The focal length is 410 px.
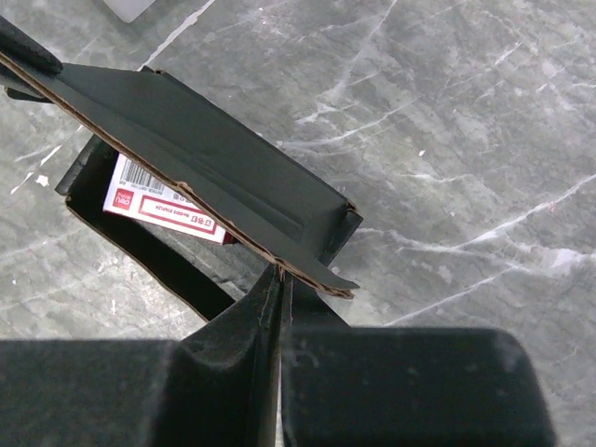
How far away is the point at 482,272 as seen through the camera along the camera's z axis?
0.197m

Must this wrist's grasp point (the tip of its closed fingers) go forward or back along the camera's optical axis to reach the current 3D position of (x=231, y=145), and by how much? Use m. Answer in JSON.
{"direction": "forward", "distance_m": 0.023}

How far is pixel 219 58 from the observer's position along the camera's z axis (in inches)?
8.98

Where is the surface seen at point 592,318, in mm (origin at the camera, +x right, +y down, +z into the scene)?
(140, 45, 188)

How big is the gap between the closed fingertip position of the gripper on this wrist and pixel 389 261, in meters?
0.074

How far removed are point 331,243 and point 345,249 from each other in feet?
0.041

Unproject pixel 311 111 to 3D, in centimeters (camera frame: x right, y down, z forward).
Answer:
(0.7, -6.0, 21.7)

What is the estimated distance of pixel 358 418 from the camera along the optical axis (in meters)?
0.030

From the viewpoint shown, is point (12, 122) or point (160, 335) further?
point (12, 122)

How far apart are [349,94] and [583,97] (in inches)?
4.59

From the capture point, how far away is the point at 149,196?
8.12 inches

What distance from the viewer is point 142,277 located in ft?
0.729

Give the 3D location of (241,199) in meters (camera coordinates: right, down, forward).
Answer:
(-0.018, -0.007, 0.127)

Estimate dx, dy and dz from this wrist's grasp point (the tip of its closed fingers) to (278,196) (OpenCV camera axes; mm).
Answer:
(-3, -28, 2)

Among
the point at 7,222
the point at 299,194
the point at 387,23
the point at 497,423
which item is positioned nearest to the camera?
the point at 497,423

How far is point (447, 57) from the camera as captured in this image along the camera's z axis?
0.688 ft

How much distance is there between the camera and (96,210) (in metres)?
0.217

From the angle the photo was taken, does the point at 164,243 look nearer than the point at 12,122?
Yes

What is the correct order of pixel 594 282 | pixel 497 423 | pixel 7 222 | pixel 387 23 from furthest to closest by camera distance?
1. pixel 7 222
2. pixel 387 23
3. pixel 594 282
4. pixel 497 423

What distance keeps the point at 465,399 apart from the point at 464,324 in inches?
7.21

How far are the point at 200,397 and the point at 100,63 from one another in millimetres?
252

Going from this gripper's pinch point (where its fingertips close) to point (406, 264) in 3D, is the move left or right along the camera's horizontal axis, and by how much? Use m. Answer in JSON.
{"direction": "right", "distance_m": 0.059}

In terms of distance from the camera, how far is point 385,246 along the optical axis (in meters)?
0.205

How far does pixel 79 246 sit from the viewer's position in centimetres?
22.9

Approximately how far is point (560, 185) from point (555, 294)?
0.175 feet

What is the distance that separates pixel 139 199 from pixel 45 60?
0.307ft

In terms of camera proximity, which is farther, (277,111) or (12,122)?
(12,122)
